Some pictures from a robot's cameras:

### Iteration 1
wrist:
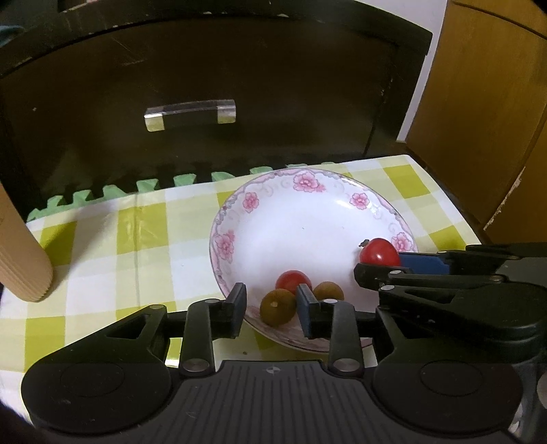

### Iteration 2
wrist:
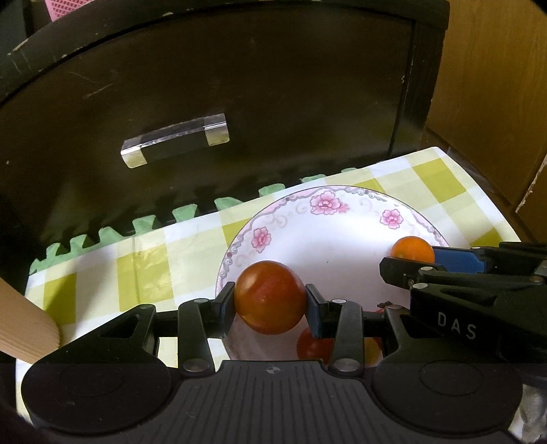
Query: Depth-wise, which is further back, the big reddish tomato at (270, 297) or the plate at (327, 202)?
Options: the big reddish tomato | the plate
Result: the plate
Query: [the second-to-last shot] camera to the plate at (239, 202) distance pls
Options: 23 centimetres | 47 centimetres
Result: 23 centimetres
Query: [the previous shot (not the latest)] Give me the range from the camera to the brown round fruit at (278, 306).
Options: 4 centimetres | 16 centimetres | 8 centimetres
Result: 16 centimetres
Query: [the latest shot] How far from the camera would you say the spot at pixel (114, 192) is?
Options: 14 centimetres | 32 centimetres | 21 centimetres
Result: 21 centimetres
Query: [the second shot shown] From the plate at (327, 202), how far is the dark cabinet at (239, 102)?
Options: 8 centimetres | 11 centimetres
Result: 11 centimetres
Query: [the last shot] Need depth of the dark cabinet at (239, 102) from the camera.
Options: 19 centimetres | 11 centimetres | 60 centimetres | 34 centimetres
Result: 19 centimetres
